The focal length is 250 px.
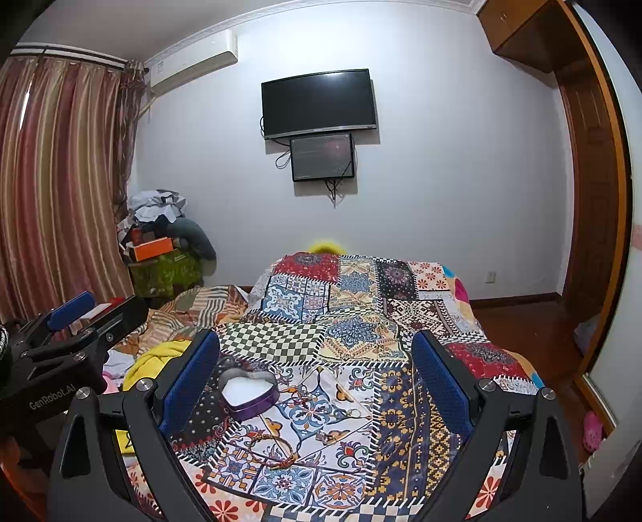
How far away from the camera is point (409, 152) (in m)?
1.385

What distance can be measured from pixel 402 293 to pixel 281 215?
43.30 inches

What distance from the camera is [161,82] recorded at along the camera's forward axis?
4.480 ft

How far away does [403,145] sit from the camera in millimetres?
1379

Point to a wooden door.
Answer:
[594, 217]

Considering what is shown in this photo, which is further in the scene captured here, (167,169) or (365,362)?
(167,169)

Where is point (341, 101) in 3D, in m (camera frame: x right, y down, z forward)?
(0.178, -1.028, 1.307)

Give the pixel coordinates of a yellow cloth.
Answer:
(157, 361)

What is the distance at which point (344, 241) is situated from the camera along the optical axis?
5.433 ft

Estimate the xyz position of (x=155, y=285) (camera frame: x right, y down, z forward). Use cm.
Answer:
(-111.6, 14.2, 149.8)

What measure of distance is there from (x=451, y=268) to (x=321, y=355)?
1.488 m

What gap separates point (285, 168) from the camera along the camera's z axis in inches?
61.70

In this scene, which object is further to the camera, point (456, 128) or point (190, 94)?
point (190, 94)

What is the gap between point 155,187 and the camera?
1.769 metres

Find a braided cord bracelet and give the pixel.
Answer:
(273,450)

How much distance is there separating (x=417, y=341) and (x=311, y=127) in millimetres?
1567

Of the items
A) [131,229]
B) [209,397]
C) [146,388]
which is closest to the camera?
[146,388]

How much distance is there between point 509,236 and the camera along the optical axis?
139.3cm

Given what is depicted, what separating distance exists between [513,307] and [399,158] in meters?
1.505

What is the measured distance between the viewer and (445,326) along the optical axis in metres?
0.637
